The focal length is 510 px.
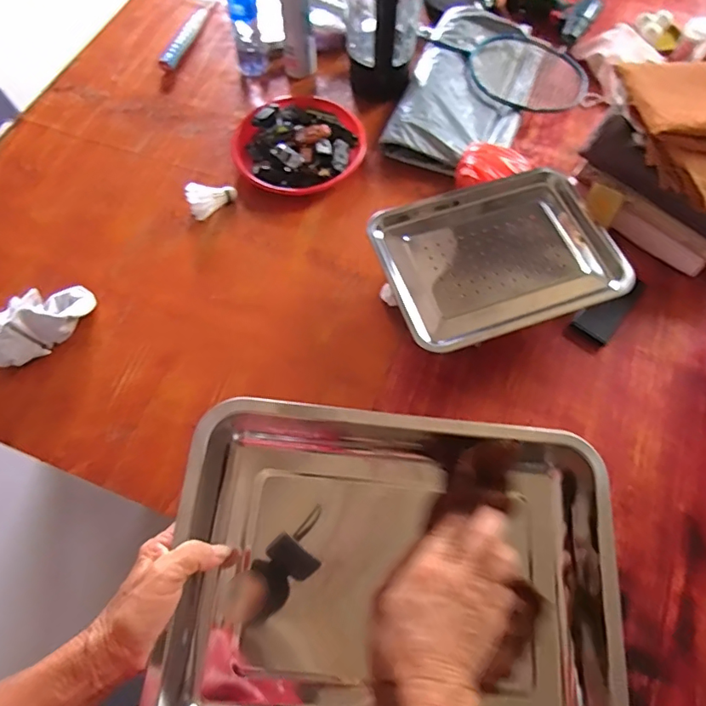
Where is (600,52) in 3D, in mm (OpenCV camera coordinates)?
(526, -641, 1079)

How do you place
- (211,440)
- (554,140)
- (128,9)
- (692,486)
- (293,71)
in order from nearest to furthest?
(211,440) → (692,486) → (554,140) → (293,71) → (128,9)

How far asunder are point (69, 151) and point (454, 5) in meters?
0.905

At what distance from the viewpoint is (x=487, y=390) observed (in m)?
0.797

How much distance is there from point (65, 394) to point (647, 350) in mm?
933

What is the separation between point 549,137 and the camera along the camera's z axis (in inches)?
39.93

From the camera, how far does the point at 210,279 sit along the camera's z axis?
0.877 metres

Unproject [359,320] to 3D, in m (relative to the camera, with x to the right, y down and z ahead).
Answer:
(0.011, -0.055, 0.850)

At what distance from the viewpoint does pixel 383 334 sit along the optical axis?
2.739 ft

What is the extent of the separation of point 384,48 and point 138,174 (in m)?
0.534

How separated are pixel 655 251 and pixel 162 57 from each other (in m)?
1.060

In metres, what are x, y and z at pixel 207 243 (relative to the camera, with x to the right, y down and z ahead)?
(-0.263, -0.198, 0.919)

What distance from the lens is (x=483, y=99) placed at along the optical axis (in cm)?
104.3

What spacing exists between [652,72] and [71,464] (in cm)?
109.7

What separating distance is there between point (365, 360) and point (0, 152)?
2.816 ft

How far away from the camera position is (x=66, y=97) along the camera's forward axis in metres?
1.086

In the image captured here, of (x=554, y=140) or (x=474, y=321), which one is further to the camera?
(x=554, y=140)

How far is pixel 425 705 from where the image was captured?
0.322m

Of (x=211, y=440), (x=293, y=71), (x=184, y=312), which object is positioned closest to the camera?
(x=211, y=440)

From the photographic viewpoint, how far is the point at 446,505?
44.5 centimetres

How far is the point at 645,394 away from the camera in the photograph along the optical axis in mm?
789

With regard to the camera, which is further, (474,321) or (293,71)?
(293,71)
